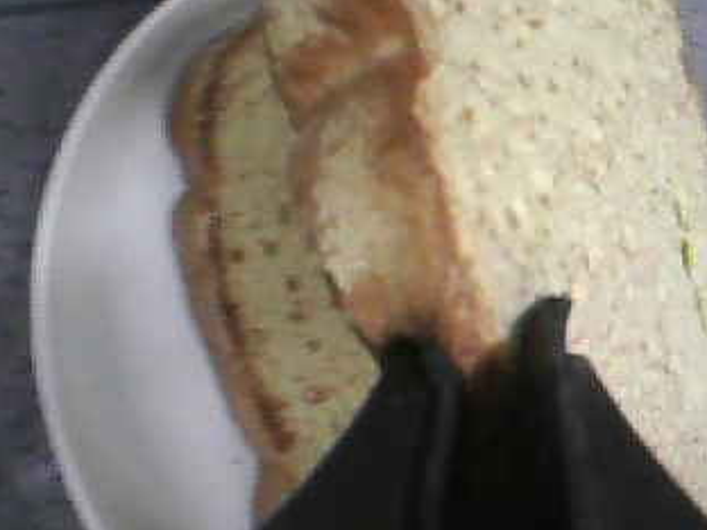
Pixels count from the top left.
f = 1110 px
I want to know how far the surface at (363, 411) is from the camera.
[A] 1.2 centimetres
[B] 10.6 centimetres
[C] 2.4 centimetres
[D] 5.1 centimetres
[B]

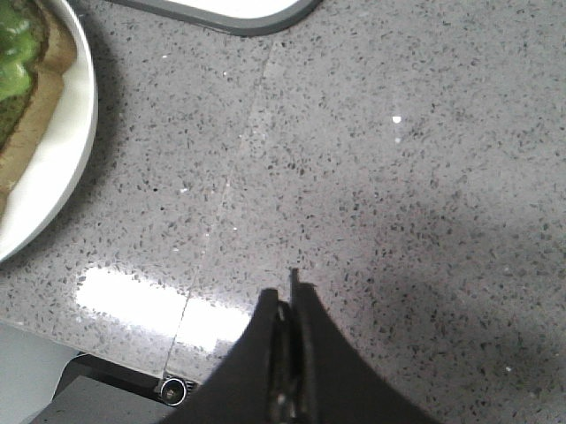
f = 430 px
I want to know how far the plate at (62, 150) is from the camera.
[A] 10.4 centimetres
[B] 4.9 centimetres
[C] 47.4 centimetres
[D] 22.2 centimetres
[D]

